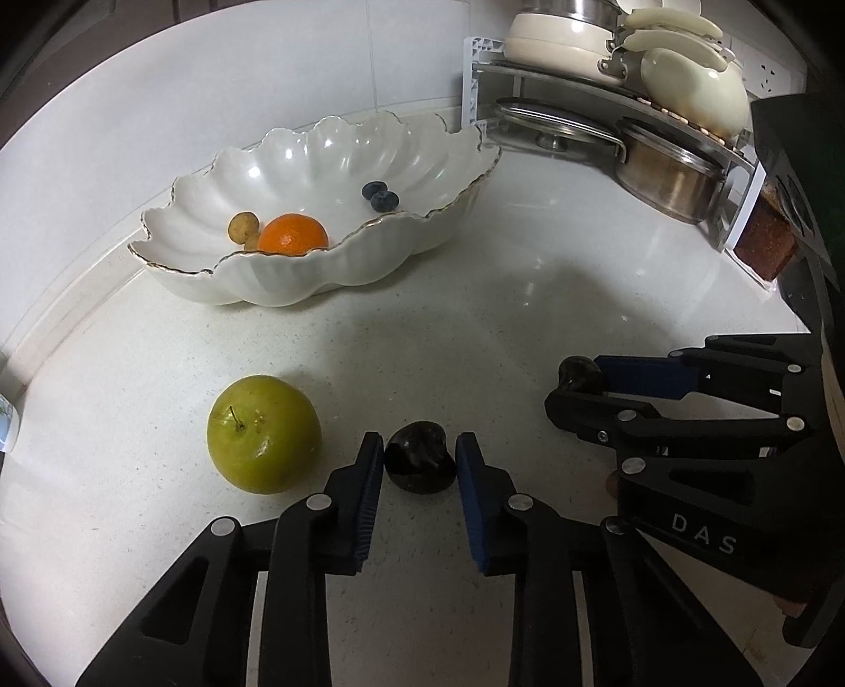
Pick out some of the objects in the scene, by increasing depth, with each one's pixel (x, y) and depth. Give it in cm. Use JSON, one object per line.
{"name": "green apple", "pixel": [264, 434], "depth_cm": 10.4}
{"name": "orange fruit", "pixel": [288, 234], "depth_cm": 16.7}
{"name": "blueberry", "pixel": [383, 201], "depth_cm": 23.9}
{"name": "white scalloped bowl", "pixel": [437, 174], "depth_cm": 24.5}
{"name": "blueberry", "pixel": [371, 188], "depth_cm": 25.3}
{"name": "metal pot lid", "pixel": [539, 115], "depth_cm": 29.3}

